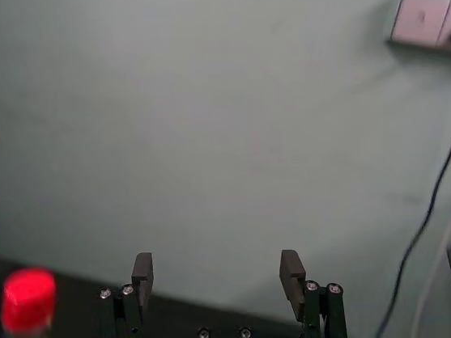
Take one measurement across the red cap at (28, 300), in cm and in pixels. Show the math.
Actual size: about 3.2 cm
Opposite edges: (3, 298), (54, 302)
Apparent size = sqrt((54 - 3)^2 + (302 - 298)^2) = 51 px
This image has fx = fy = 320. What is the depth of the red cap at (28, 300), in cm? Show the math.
Depth = focal length * actual size / apparent size = 320 * 3.2 / 51 = 20.1 cm
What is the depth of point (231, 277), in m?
0.790
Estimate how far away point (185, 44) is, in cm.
67.4
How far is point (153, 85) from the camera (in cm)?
69.7
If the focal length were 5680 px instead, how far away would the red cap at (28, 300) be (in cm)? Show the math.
Depth = focal length * actual size / apparent size = 5680 * 3.2 / 51 = 356.4 cm
